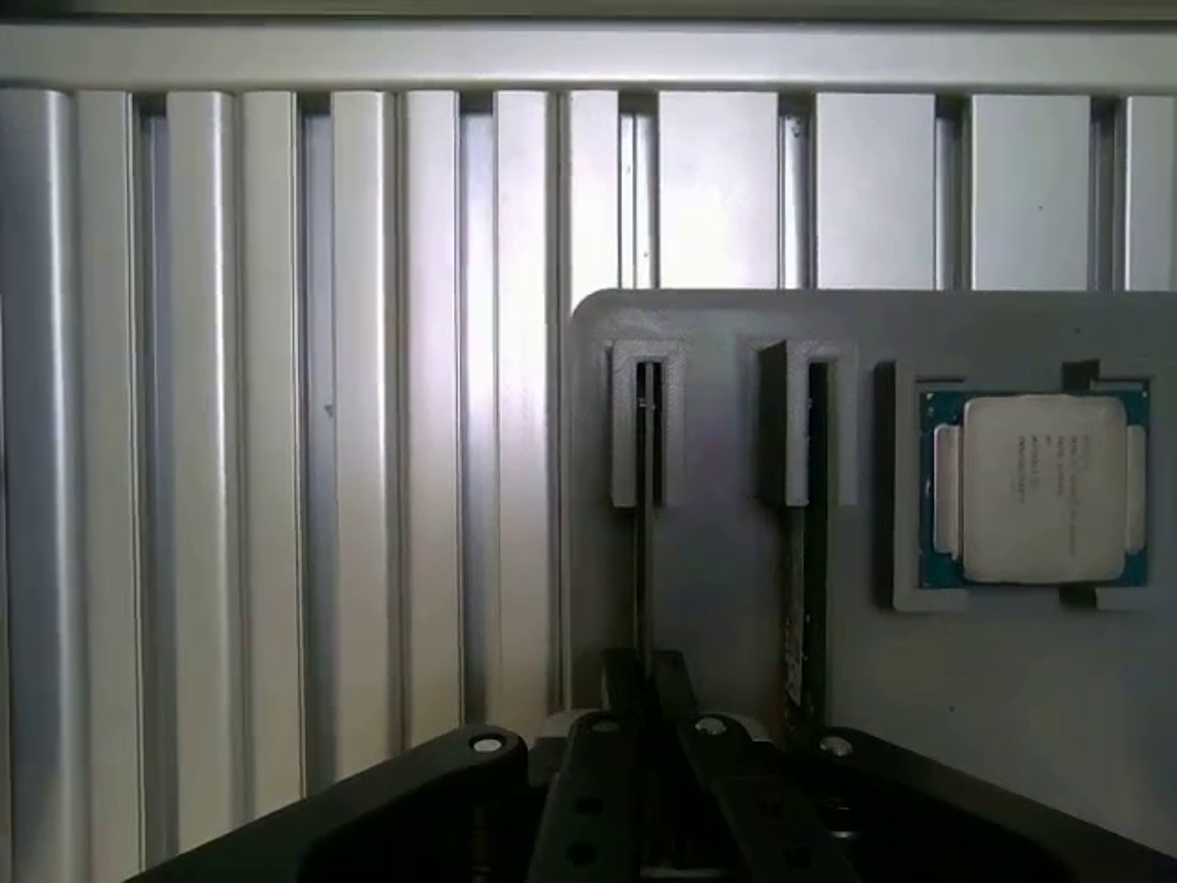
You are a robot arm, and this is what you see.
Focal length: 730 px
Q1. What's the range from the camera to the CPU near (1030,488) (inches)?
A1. Roughly 6.3 in.

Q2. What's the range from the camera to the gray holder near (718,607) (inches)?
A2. Roughly 6.8 in.

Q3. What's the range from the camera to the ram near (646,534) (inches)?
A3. Roughly 6.3 in.

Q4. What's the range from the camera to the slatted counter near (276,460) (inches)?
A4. Roughly 7.0 in.

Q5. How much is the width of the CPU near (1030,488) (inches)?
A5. roughly 2.0 in

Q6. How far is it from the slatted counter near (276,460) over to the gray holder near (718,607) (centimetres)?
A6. Looks like 11.4 cm.

